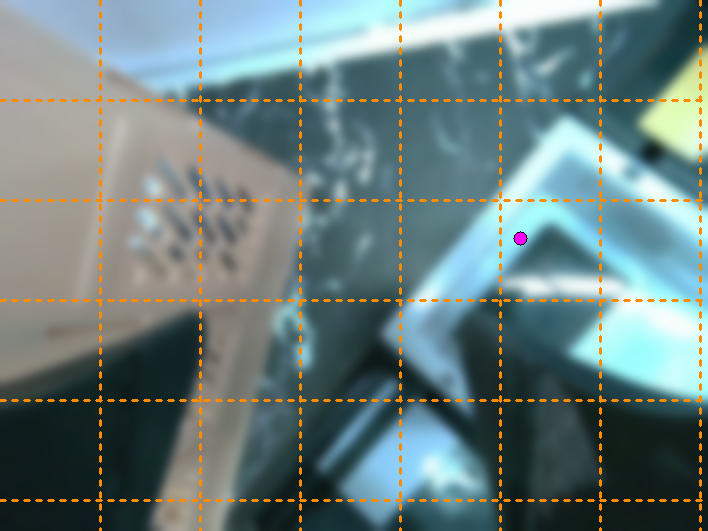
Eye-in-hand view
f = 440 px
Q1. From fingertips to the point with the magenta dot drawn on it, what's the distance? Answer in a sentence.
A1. Measured from the fingertips, the point with the magenta dot drawn on it is 149 mm away.

